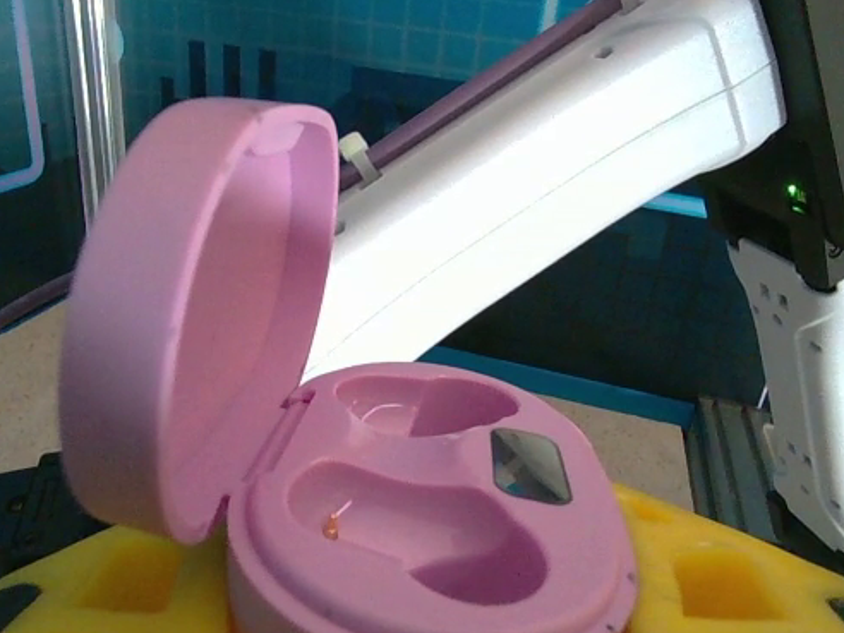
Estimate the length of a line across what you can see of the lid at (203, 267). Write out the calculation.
True size: about 3.8 cm
Opposite edges: (139, 525), (245, 101)
Size in the image = sqrt((245 - 139)^2 + (525 - 101)^2) = 437 px
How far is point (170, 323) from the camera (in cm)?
4.8
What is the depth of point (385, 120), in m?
0.707
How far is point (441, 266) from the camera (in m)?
0.193
